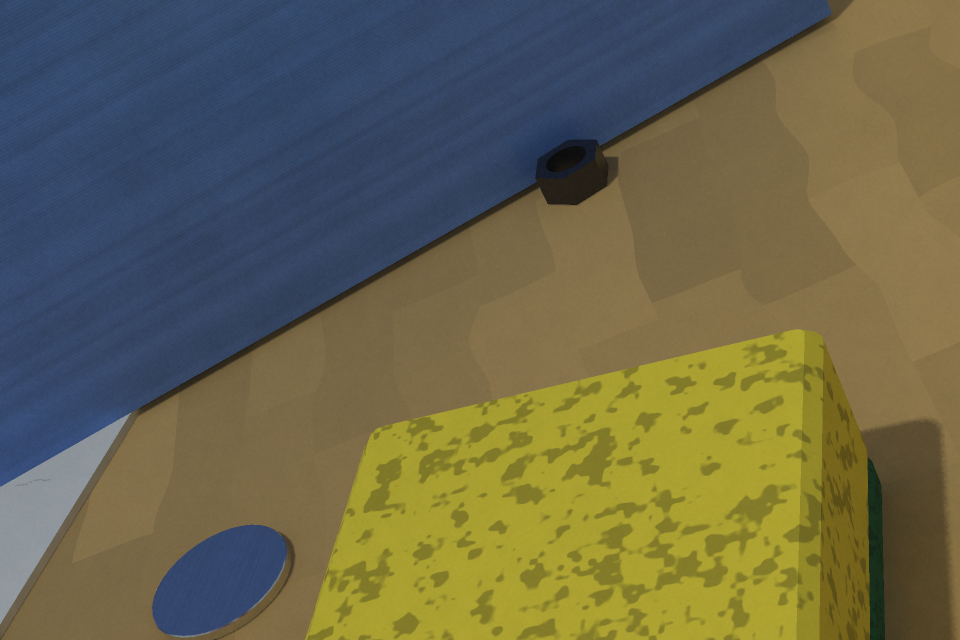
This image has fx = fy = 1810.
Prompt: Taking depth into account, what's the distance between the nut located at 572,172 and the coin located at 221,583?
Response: 11 cm

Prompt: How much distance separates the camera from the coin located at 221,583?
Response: 30 cm

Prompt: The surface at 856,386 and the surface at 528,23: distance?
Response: 11 cm

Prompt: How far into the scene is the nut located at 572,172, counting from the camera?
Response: 36 cm

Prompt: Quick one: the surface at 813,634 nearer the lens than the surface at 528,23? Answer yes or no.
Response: yes

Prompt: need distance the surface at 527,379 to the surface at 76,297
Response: 9 cm

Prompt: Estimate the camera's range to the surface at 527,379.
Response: 32 cm

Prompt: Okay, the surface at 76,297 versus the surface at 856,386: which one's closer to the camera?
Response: the surface at 856,386

